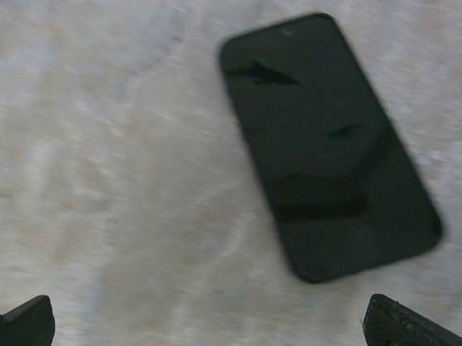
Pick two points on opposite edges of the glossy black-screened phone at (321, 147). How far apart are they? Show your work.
Real size ≈ 7.3 cm
Edges: (255, 171), (391, 122)
Size in the image = √((391 - 255)² + (171 - 122)²) = 145 px
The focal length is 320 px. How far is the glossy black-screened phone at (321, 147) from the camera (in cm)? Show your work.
Depth = focal length · real size / size in the image = 320 · 7.3 / 145 = 16.1 cm
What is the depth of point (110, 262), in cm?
16.7
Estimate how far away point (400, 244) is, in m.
0.143
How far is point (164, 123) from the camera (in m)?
0.191
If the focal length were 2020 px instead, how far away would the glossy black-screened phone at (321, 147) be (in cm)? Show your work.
Depth = focal length · real size / size in the image = 2020 · 7.3 / 145 = 101.7 cm
